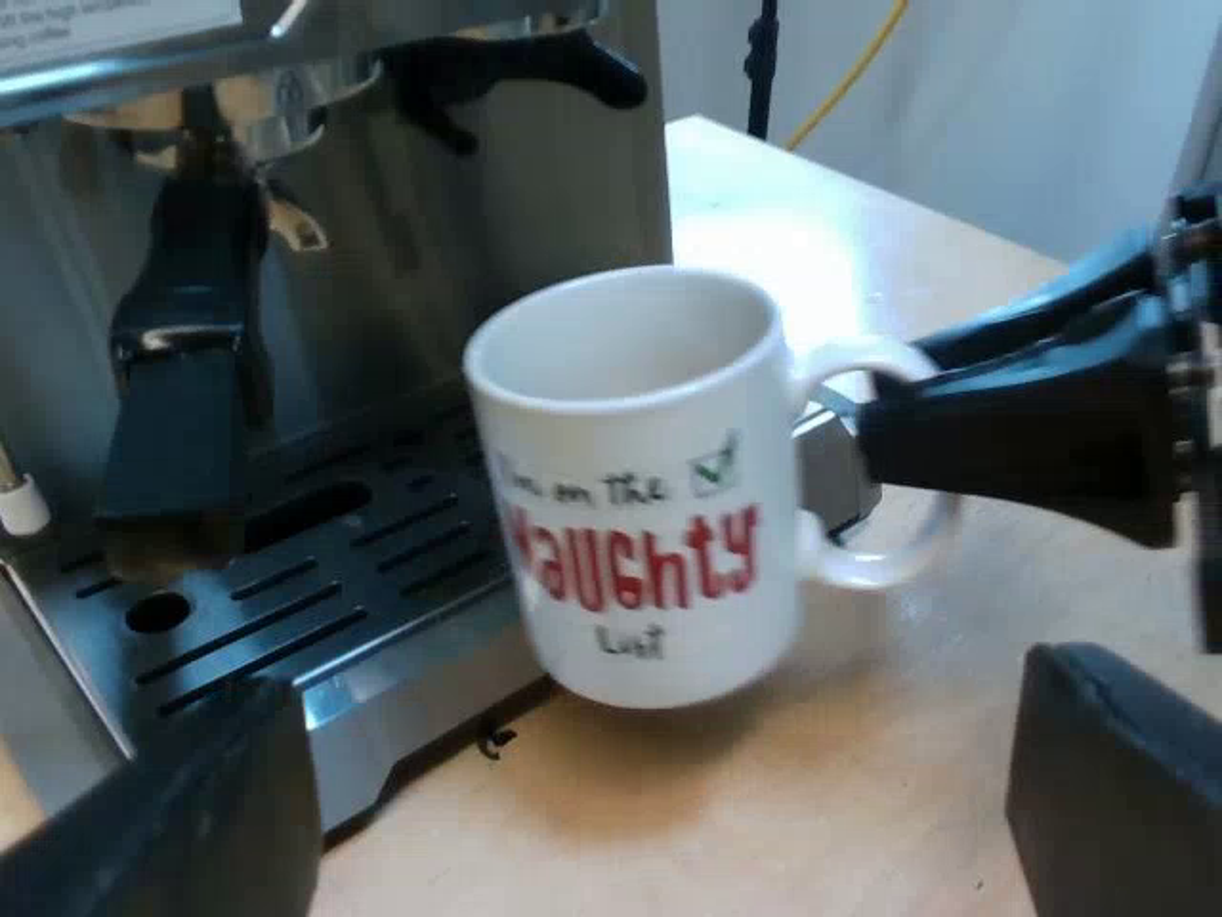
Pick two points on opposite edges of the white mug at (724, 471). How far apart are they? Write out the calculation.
True span ~ 11.0 cm
Endpoints: (676, 268), (772, 668)
Span in pixels = sqrt((772 - 676)**2 + (668 - 268)**2) = 411 px
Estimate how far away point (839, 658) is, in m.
0.43
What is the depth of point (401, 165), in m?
0.40
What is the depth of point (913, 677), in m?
0.42
